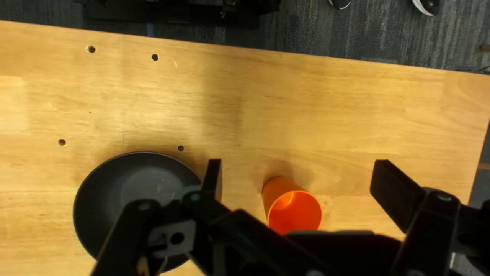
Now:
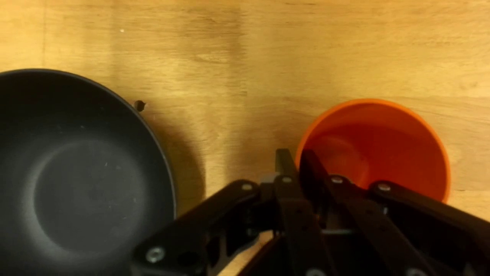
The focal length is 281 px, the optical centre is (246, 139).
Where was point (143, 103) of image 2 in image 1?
[183, 147]
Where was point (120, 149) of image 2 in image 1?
[170, 172]
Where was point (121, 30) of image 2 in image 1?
[171, 104]
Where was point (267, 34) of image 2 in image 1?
[254, 113]
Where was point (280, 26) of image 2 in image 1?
[262, 109]
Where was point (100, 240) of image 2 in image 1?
hidden
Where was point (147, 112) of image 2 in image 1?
[185, 152]
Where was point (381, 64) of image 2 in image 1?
[311, 133]
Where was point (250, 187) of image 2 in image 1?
on the gripper
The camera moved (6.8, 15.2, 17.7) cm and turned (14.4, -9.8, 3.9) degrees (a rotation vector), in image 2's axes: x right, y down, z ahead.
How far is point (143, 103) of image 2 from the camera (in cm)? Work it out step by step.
Same point in image 1: (183, 147)
Lens distortion: small
With the camera's turn undone = (183, 147) rotated by (-14.4, 9.8, -3.9) degrees = (234, 222)
Parallax in y = 222 - 103 = 119 px
Pixels from centre = 222 - 139 = 83 px
Depth = (focal length * move down - pixels from centre * move ahead) / parallax = (281 * 15.2 - 83 * 17.7) / 119 = (4271.2 - 1469.1) / 119 = 2802.1 / 119 = 23.5 cm
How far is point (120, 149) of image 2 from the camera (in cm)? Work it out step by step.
Same point in image 1: (170, 172)
Lens distortion: small
With the camera's turn undone = (170, 172) rotated by (-14.4, 9.8, -3.9) degrees = (222, 249)
Parallax in x = 222 - 120 = 102 px
Pixels from centre = 222 - 246 = -24 px
Depth = (focal length * move right - pixels from centre * move ahead) / parallax = (281 * 6.8 - (-24) * 17.7) / 102 = (1910.8 - (-424.8)) / 102 = 2335.6 / 102 = 22.9 cm
